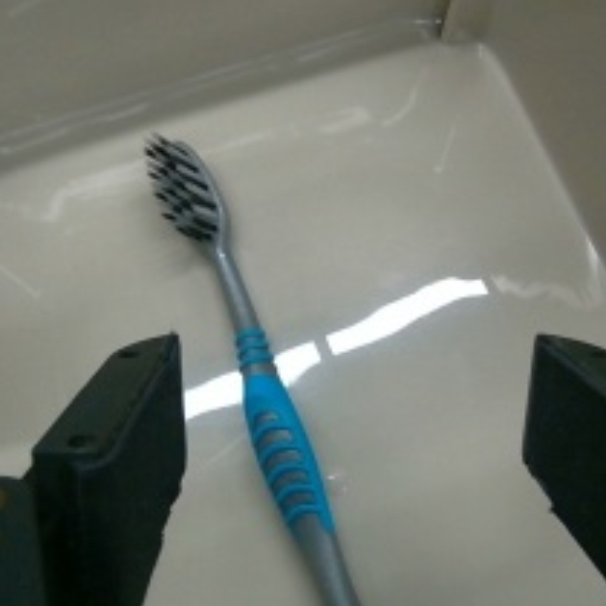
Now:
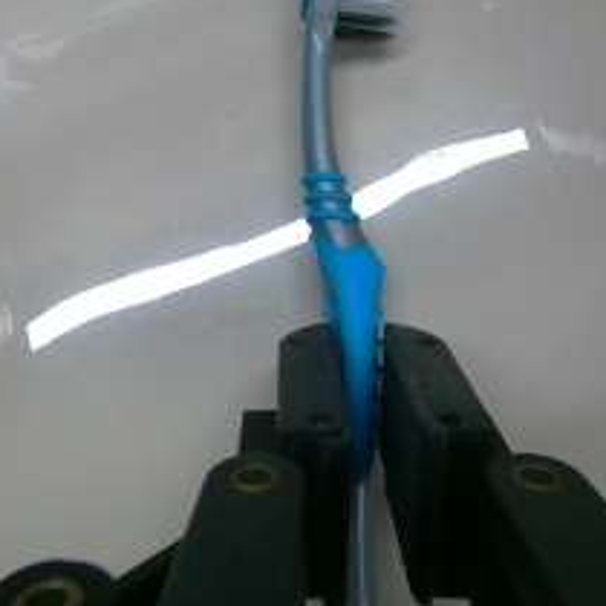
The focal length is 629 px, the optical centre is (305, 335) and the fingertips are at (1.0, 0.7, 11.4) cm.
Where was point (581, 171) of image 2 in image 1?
[525, 312]
